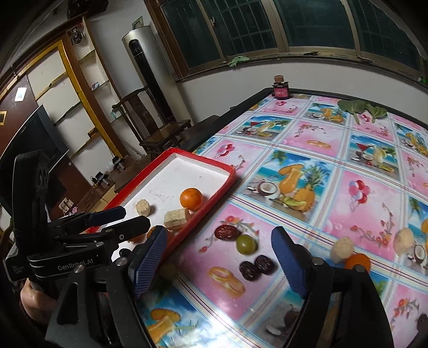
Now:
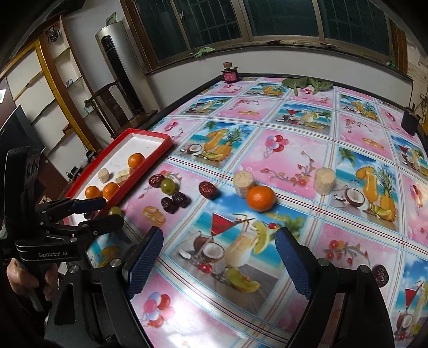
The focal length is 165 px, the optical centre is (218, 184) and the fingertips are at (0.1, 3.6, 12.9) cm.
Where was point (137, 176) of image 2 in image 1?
[195, 222]
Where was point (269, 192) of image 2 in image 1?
[367, 261]
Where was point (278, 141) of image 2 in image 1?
[360, 189]
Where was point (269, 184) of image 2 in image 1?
[360, 246]
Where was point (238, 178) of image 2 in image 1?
[340, 246]
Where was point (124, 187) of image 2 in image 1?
[180, 237]
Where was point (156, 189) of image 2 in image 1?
[224, 243]
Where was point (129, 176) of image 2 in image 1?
[185, 223]
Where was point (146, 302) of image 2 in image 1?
out of view
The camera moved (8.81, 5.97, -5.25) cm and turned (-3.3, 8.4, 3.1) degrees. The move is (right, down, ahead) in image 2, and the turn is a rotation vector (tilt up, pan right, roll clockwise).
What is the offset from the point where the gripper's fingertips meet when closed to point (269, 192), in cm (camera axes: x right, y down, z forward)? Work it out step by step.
Match in image 1: (367, 261)
Lens distortion: too large to triangulate
Estimated depth ≈ 18.0 cm
Right of the camera ≈ 5.8 cm
Down from the camera ≈ 0.9 cm
From the fingertips = (right, down, depth) - fingertips = (5.8, 0.9, 18.0) - (0.1, 3.6, 12.9) = (5.7, -2.7, 5.1) cm
If I closed now, would that point be between the fingertips? no
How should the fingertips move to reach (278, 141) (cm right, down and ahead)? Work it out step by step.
Match in image 1: (360, 189)
Lens distortion: too large to triangulate
Estimated depth ≈ 27.0 cm
Right of the camera ≈ 10.5 cm
Down from the camera ≈ -7.5 cm
From the fingertips = (right, down, depth) - fingertips = (10.5, -7.5, 27.0) - (0.1, 3.6, 12.9) = (10.4, -11.1, 14.1) cm
If I closed now, would that point be between the fingertips? no
